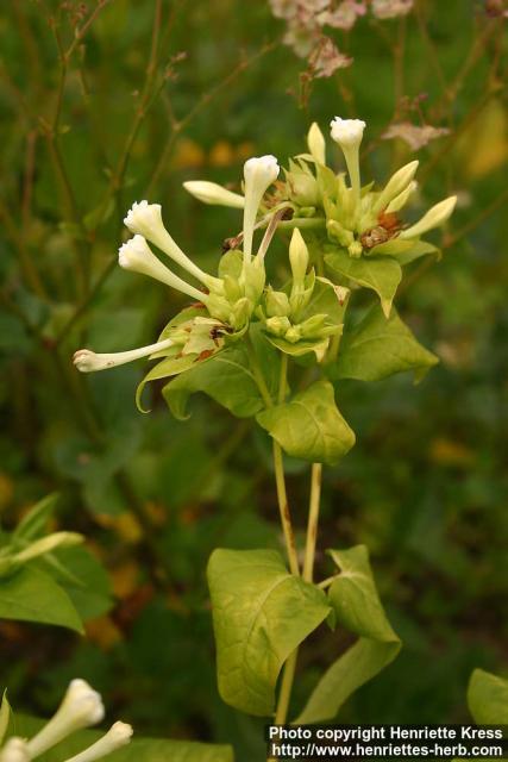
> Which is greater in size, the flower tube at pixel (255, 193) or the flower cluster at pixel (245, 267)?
flower cluster
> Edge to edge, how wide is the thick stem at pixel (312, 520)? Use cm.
0.3
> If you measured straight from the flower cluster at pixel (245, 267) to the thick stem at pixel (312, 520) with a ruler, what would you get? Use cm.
10.7
